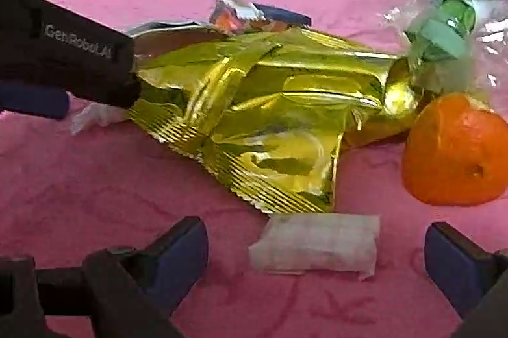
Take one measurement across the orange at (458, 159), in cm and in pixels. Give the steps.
Real size ≈ 4.7 cm
Edges: (458, 93), (458, 206)
Apparent size = 206 − 93 = 113 px
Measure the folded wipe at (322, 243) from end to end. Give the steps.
Real size ≈ 4.2 cm
Edges: (258, 240), (377, 247)
Apparent size = √((377 − 258)² + (247 − 240)²) = 119 px
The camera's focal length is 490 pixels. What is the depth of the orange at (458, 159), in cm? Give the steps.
Distance = focal length × real size ÷ apparent size = 490 × 4.7 ÷ 113 = 20.4 cm
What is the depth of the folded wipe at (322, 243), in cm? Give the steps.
Distance = focal length × real size ÷ apparent size = 490 × 4.2 ÷ 119 = 17.3 cm
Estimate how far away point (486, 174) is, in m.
0.187
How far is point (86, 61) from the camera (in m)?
0.157
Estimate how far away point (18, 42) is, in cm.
12.8
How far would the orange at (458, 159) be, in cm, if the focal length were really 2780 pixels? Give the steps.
Distance = focal length × real size ÷ apparent size = 2780 × 4.7 ÷ 113 = 115.6 cm
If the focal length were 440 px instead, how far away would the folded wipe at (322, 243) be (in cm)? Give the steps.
Distance = focal length × real size ÷ apparent size = 440 × 4.2 ÷ 119 = 15.5 cm
